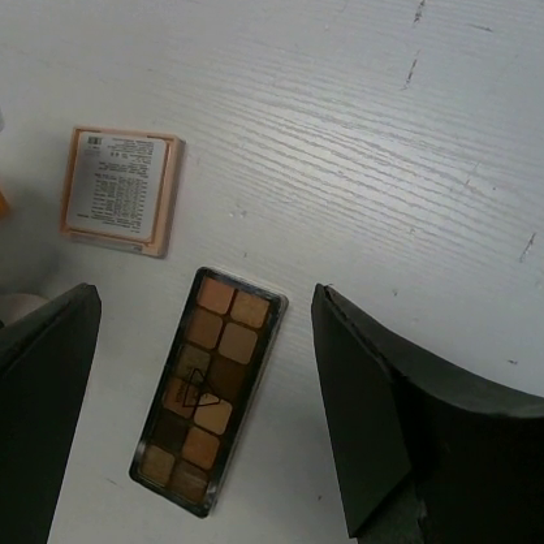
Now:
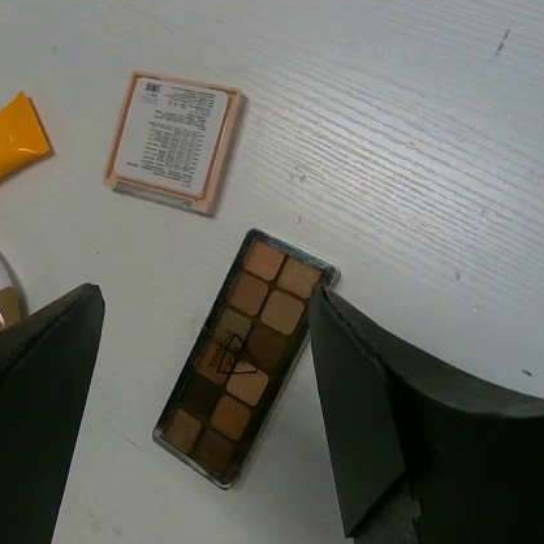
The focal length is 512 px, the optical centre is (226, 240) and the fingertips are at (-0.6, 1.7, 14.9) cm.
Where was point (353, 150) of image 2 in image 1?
[287, 183]
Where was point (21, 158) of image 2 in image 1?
out of view
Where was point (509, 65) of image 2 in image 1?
[420, 92]
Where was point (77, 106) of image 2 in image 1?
[25, 162]
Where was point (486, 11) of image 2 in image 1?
[393, 43]
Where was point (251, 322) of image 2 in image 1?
[210, 355]
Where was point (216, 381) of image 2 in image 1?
[184, 415]
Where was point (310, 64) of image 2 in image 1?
[240, 105]
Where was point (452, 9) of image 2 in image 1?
[363, 44]
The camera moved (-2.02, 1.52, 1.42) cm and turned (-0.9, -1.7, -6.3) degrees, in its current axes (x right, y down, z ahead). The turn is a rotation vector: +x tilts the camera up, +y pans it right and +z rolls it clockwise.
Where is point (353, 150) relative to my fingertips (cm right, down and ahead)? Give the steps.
In image 1: (287, 183)
Lens distortion: small
Corrected for the turn = (287, 183) rotated by (0.9, 1.7, 6.3) degrees = (309, 183)
Shift in x = 309 - 353 = -44 px
Pixels from centre = 309 - 226 = 83 px
Depth = (focal length * move right - pixels from centre * move ahead) / shift = (512 * (-2.02) - 83 * 1.42) / (-44) = (-1034.24 - 117.86) / (-44) = -1152.1 / (-44) = 26.2 cm
Right of the camera = (x - centre x) * depth / focal length = (353 - 226) * 26.2 / 512 = 6.5 cm
Down from the camera = (y - centre y) * depth / focal length = (150 - 240) * 26.2 / 512 = -4.6 cm
Offset = (right, down, depth) - fingertips = (6.5, -4.6, 26.2) - (-0.6, 1.7, 14.9) = (7.1, -6.3, 11.3) cm
If I closed now, would that point be between the fingertips? no
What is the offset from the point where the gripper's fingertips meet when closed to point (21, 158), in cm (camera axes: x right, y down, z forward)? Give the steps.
In image 1: out of view, so can't triangulate
Depth by eye: about 32.2 cm
Right of the camera = (x - centre x) * depth / focal length = (21 - 226) * 32.2 / 512 = -12.9 cm
Down from the camera = (y - centre y) * depth / focal length = (158 - 240) * 32.2 / 512 = -5.2 cm
Offset = (right, down, depth) - fingertips = (-12.9, -5.2, 32.2) - (-0.6, 1.7, 14.9) = (-12.3, -6.9, 17.3) cm
If I closed now, would that point be between the fingertips? no
